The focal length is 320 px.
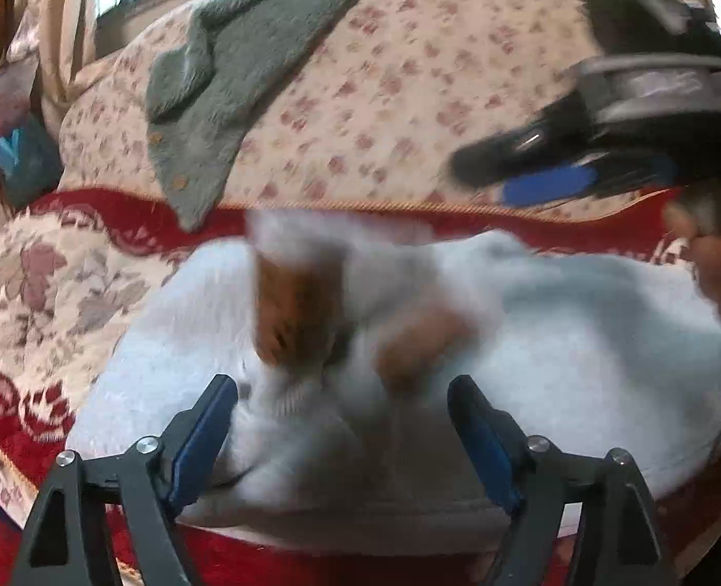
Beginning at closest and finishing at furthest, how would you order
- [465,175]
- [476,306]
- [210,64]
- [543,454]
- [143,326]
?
[543,454] → [465,175] → [143,326] → [476,306] → [210,64]

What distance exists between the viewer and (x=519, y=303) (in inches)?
8.43

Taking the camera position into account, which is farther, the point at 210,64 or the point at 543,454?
the point at 210,64

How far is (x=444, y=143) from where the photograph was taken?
45.2 cm

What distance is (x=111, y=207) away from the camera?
44.3 cm

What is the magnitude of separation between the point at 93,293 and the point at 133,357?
0.325m

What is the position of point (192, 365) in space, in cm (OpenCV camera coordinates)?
(-9.0, 3.9, 15.1)

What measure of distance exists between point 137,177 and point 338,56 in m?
0.437

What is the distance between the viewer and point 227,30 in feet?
1.297

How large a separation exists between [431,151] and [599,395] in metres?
0.417

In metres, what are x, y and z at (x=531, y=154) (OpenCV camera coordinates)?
(0.059, -0.047, 0.091)

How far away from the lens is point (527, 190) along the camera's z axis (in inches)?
6.29

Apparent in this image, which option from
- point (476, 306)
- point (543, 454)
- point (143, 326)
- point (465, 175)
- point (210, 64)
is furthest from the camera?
point (210, 64)

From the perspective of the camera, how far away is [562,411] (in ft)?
0.511

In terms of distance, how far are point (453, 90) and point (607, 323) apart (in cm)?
44.2

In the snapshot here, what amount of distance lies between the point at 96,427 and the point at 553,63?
2.548 ft

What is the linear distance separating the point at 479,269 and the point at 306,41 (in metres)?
0.472

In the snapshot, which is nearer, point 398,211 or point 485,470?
point 485,470

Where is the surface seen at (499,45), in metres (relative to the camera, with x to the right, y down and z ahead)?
(0.261, -0.447, 0.407)

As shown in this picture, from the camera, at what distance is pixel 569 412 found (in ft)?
0.505

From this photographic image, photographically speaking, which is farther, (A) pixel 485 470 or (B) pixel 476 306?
(B) pixel 476 306

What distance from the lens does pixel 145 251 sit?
438mm

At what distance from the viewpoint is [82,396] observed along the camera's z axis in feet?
0.633
